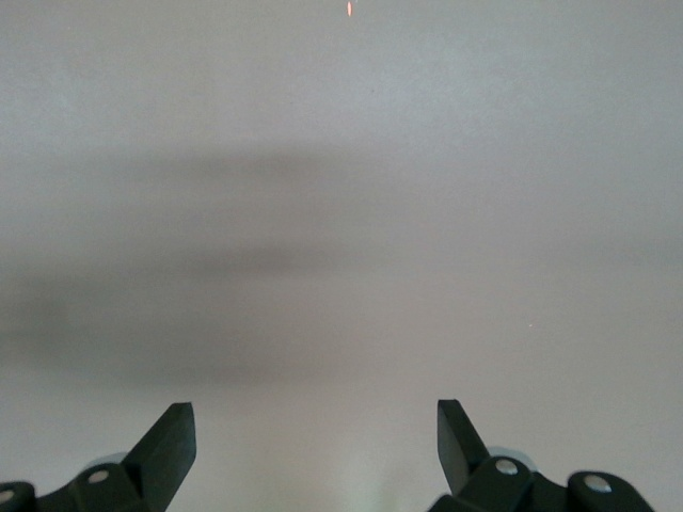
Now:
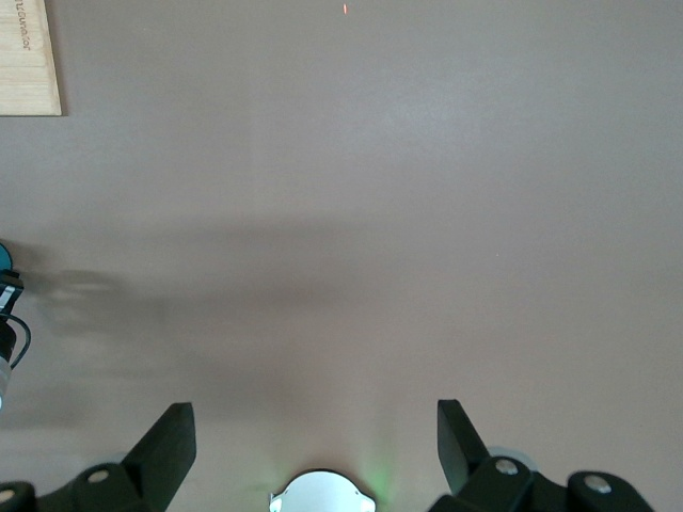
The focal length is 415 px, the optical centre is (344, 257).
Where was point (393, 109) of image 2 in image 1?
[408, 147]
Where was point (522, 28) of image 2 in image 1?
[586, 43]
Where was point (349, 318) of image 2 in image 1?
[345, 397]
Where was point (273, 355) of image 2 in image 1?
[253, 437]
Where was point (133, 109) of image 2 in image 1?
[58, 138]
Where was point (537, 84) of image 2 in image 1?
[598, 119]
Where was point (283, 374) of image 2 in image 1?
[264, 458]
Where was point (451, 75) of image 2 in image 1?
[488, 104]
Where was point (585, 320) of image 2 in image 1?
[628, 400]
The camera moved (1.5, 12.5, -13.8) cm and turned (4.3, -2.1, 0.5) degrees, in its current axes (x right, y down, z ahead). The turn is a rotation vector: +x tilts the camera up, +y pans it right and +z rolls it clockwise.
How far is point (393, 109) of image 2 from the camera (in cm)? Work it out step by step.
Match in image 1: (408, 147)
Lens distortion: small
With the camera's turn undone = (408, 147) rotated by (-4.3, 2.1, -0.5) degrees = (422, 179)
Parallax in y = 179 - 109 = 70 px
Pixels from centre = 179 - 257 = -78 px
Depth = (focal length × move down - pixels from centre × move ahead) / parallax = (415 × 12.5 - (-78) × (-13.8)) / 70 = (5187.5 - 1076.4) / 70 = 4111.1 / 70 = 58.7 cm
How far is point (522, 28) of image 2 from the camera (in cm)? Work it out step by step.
Match in image 1: (586, 43)
Lens distortion: small
With the camera's turn undone = (586, 43) rotated by (-4.3, 2.1, -0.5) degrees = (596, 75)
Parallax in x = 596 - 522 = 74 px
Pixels from centre = 596 - 344 = 252 px
Depth = (focal length × move right - pixels from centre × move ahead) / parallax = (415 × 1.5 - 252 × (-13.8)) / 74 = (622.5 - (-3477.6)) / 74 = 4100.1 / 74 = 55.4 cm
